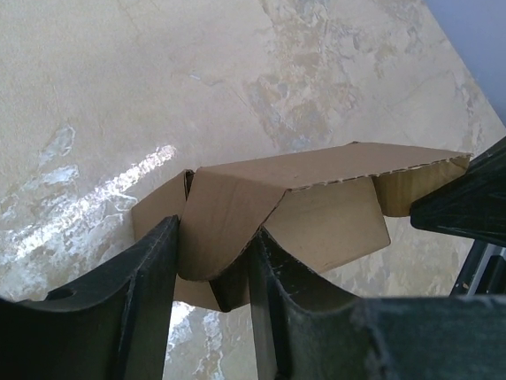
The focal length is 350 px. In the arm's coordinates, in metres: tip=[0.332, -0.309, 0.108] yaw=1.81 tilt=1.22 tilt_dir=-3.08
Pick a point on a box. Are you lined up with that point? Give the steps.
Box: pixel (323, 202)
Where the gripper would land, going straight down: (212, 227)
Offset right in the image: about 0.056 m
Offset up in the image: about 0.016 m
Image right, in the arm's axes = (cos(yaw), sin(yaw)) = (cos(1.81), sin(1.81)) = (-0.237, 0.972)
Image up, in the arm's axes = (-sin(yaw), cos(yaw)) = (-0.972, -0.237)
Move = offset right * image right + offset up * image up = 0.056 * (-0.237, 0.972) + 0.016 * (-0.972, -0.237) = (-0.029, 0.051) m
Target = tip + move = (0.332, -0.309) + (-0.029, 0.051) = (0.303, -0.258) m
Length of the move = sqrt((-0.029)^2 + 0.051^2) = 0.059 m
Lined up (within 0.02 m)? 0.059 >= 0.02, so no
